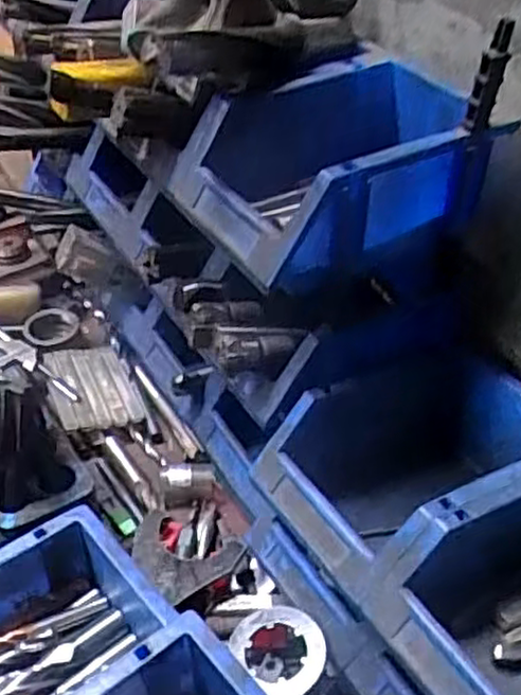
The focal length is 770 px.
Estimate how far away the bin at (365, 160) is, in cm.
42.5
